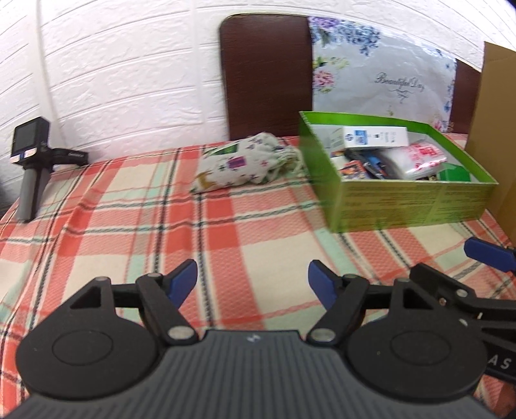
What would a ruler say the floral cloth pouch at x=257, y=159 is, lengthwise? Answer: 13.4 cm
